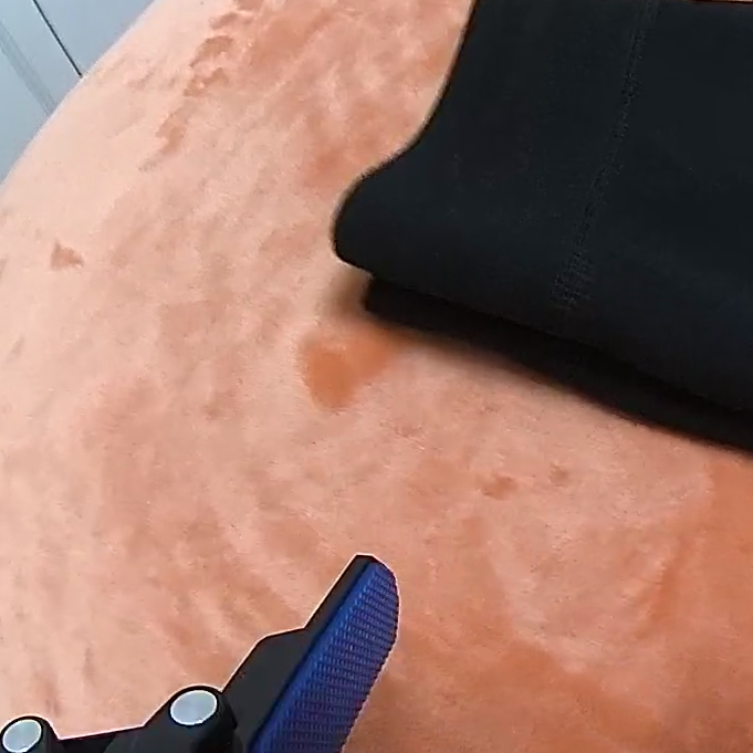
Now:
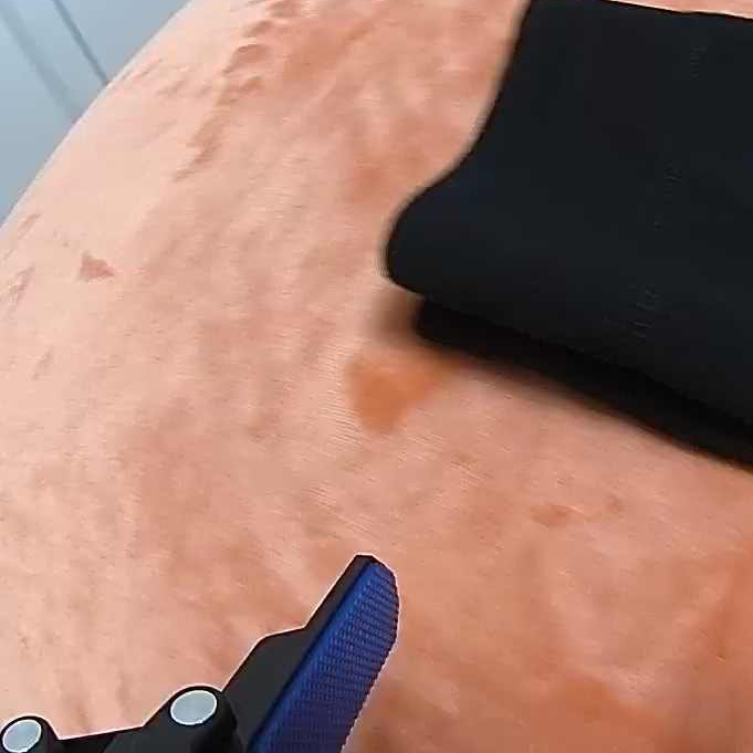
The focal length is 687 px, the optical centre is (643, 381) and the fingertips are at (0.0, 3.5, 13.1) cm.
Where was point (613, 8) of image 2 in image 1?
out of view
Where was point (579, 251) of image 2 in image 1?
[521, 226]
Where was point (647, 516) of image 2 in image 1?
[589, 486]
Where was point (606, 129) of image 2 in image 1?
[554, 109]
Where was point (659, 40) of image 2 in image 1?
[609, 21]
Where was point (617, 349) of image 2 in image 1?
[557, 320]
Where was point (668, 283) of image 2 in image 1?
[608, 255]
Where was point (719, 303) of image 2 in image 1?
[659, 273]
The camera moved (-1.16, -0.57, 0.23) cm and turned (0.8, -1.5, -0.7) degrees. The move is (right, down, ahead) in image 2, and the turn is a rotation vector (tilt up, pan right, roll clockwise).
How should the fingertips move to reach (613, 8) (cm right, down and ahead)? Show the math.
In image 1: out of view, so can't triangulate
Estimated depth ≈ 24.5 cm
Right of the camera ≈ -1.2 cm
Down from the camera ≈ -14.9 cm
From the fingertips = (right, down, depth) - fingertips = (-1.2, -14.9, 24.5) - (0.0, 3.5, 13.1) = (-1.2, -18.4, 11.4) cm
Would the fingertips close on that exact spot? no
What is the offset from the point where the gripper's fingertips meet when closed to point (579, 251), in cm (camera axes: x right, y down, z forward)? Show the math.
In image 1: (521, 226)
Lens distortion: too large to triangulate
Estimated depth ≈ 19.2 cm
Right of the camera = (x - centre x) · depth / focal length = (579 - 643) · 19.2 / 687 = -1.8 cm
Down from the camera = (y - centre y) · depth / focal length = (251 - 381) · 19.2 / 687 = -3.6 cm
From the fingertips = (right, down, depth) - fingertips = (-1.8, -3.6, 19.2) - (0.0, 3.5, 13.1) = (-1.8, -7.1, 6.1) cm
Would the fingertips close on that exact spot? no
